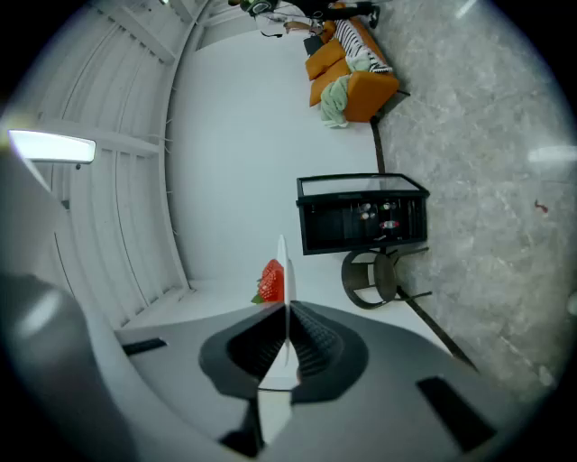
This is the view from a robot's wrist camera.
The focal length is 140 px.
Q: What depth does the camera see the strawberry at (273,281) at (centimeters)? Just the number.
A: 12.1
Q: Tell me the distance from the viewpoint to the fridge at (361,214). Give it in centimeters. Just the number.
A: 110.3
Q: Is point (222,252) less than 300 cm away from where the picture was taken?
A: yes
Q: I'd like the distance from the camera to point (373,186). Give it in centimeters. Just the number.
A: 106.6
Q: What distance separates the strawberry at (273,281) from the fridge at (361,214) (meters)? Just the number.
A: 1.191
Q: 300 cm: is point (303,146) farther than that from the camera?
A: no
